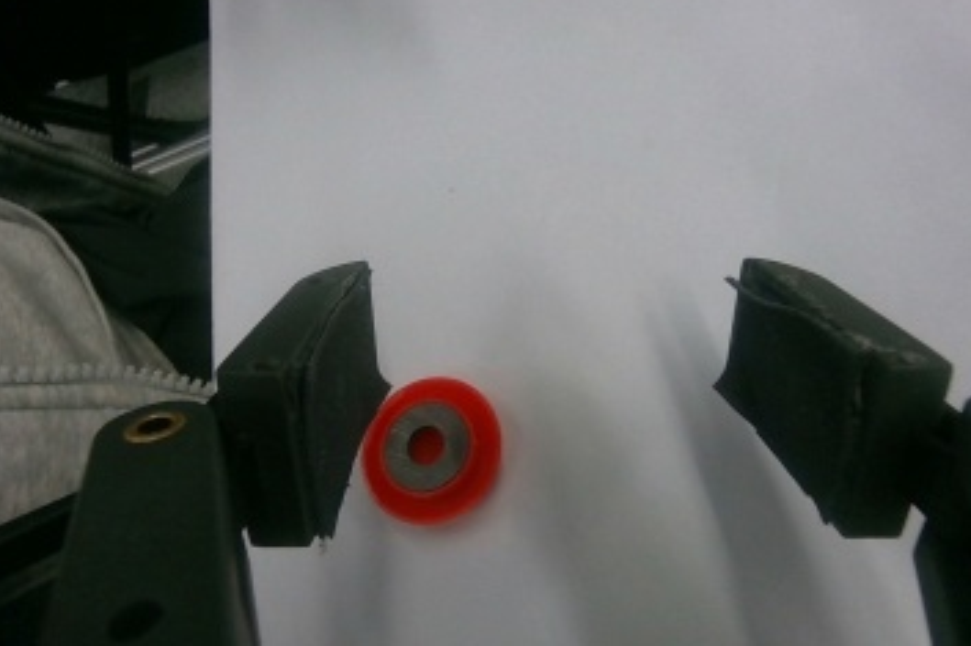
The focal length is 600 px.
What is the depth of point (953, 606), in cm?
6.1
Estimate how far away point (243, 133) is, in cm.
18.3
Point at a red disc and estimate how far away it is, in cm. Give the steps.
Location: (424, 501)
Edge pixels: (431, 377), (431, 523)
Size in pixels = 523 − 377 = 146 px
Real size ≈ 2.9 cm
Distance = focal length × real size / size in pixels = 600 × 2.9 / 146 = 11.9 cm
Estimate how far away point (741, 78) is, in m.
0.15
